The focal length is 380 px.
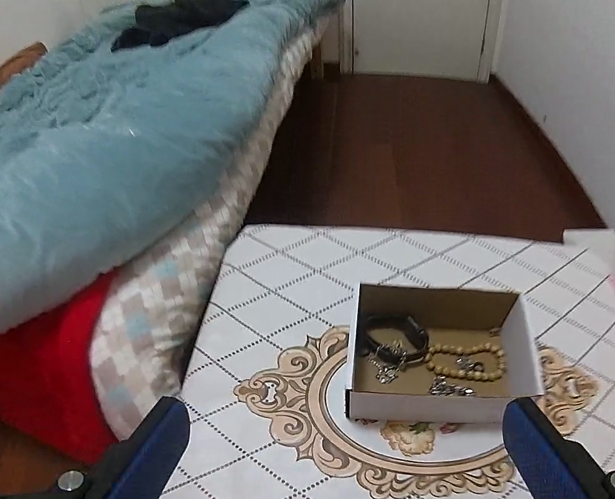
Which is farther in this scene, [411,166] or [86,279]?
[411,166]

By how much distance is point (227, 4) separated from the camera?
1.26 meters

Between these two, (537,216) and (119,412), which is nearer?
(119,412)

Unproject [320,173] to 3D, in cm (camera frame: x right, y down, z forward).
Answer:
(4.7, -28.5, 141.1)

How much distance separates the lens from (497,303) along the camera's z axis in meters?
0.37

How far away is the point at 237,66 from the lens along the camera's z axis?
700mm

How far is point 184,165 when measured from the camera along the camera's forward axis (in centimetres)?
50.4

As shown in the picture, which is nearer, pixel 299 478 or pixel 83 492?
pixel 83 492

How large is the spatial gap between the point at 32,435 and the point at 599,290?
999 mm

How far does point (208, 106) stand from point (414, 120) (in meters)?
1.35

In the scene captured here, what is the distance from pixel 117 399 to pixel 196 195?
0.30 meters

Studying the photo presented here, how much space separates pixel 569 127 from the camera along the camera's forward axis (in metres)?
1.22

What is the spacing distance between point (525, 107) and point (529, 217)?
2.727ft

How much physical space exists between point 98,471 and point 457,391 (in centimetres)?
36.2

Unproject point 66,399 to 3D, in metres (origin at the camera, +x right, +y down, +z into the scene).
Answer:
(-0.309, 0.176, 0.384)

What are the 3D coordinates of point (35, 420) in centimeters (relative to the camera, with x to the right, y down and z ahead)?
(-45.1, 25.6, 45.7)

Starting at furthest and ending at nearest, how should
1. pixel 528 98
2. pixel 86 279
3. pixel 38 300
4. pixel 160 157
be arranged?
pixel 528 98, pixel 160 157, pixel 86 279, pixel 38 300

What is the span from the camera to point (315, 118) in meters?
1.74

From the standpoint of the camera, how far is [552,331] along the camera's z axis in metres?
0.39

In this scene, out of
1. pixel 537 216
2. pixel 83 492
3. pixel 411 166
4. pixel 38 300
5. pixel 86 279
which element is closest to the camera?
pixel 83 492

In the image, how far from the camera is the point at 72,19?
1714 millimetres

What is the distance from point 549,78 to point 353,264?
1.53 meters

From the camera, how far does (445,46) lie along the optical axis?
1.94m
